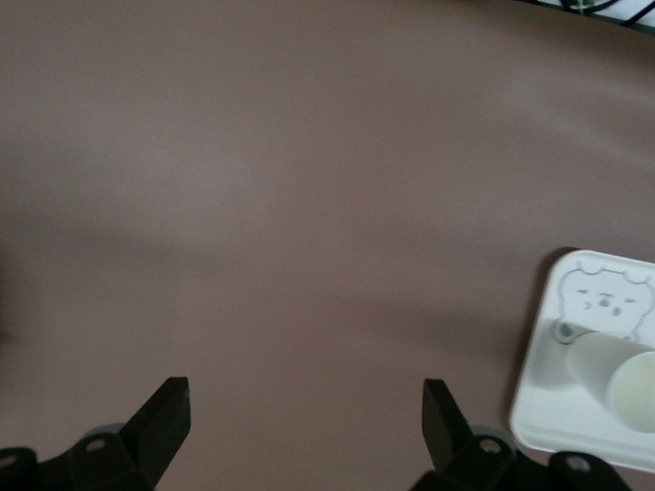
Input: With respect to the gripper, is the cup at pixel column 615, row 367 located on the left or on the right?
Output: Right.
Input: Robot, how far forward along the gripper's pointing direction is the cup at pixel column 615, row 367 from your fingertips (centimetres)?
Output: 17.7 cm.
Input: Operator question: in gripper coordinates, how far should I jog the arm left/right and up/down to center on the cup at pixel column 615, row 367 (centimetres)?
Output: Right by 26.0 cm, down by 5.7 cm.
